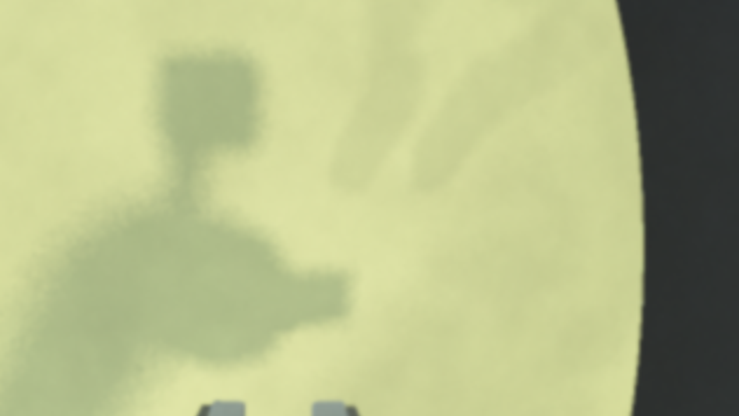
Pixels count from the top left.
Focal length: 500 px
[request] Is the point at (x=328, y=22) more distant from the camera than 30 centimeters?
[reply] No
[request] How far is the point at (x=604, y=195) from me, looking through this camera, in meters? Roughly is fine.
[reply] 0.21 meters
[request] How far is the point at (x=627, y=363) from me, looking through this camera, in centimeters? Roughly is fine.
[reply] 23 centimeters
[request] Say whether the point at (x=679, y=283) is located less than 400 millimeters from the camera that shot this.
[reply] No
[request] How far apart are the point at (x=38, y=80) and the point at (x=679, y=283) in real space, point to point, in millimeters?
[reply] 730 millimeters
